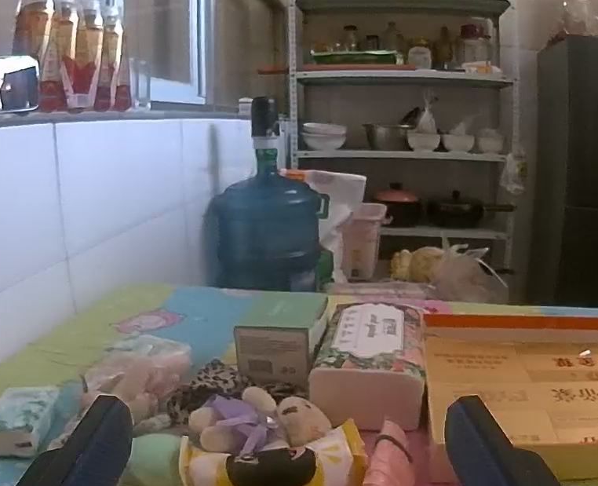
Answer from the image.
Q1. In terms of distance to the camera, which is greater: pixel (500, 118) or pixel (83, 471)?
A1. Depth comparison of pixel (500, 118) and pixel (83, 471): the farther is pixel (500, 118).

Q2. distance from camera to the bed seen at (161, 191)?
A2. I can't tell, because I don't see any bed.

Q3. Find a purple-dressed plush bear. Give the pixel, then the depth in metres.
A3. (256, 418), 0.298m

Q4. Point to the shelf rack.
A4. (404, 155)

